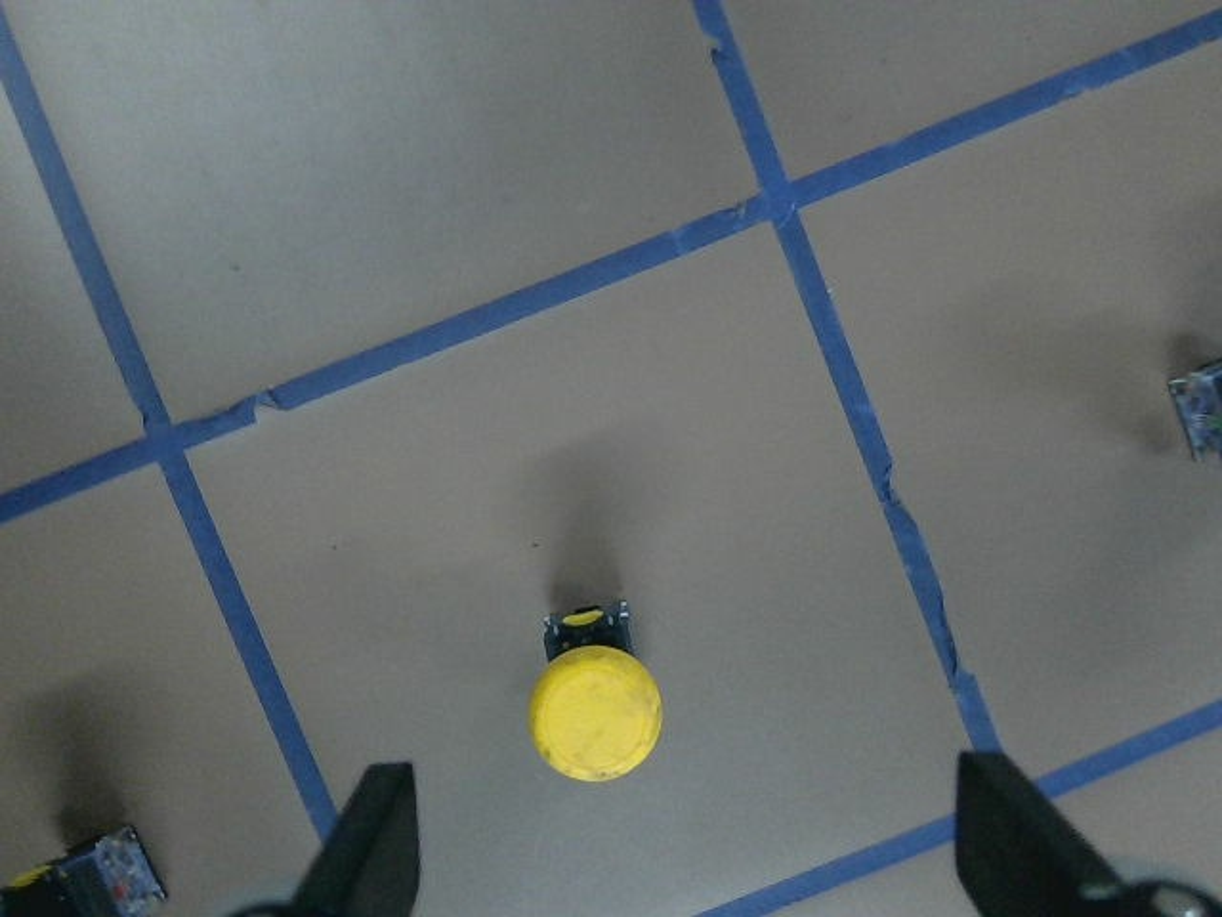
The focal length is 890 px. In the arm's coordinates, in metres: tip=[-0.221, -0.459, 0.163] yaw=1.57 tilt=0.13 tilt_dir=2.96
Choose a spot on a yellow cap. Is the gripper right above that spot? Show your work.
Yellow cap: at (596, 705)
Spot straight below the gripper: (640, 622)
Gap right in the picture ≈ -0.016 m
Gap up in the picture ≈ -0.012 m
Picture right, in the arm's axes = (cos(yaw), sin(yaw)) = (cos(1.57), sin(1.57)) = (0.001, 1.000)
Picture up, in the arm's axes = (-sin(yaw), cos(yaw)) = (-1.000, 0.001)
Move = gap right × picture right + gap up × picture up = -0.016 × (0.001, 1.000) + (-0.012) × (-1.000, 0.001) = (0.012, -0.016) m
Goal = tip + move = (-0.221, -0.459) + (0.012, -0.016) = (-0.209, -0.475) m
Length of the move = √(0.012² + (-0.016)²) = 0.02000 m
Lined up (within 0.02 m)? 0.02000 ≥ 0.02, so no
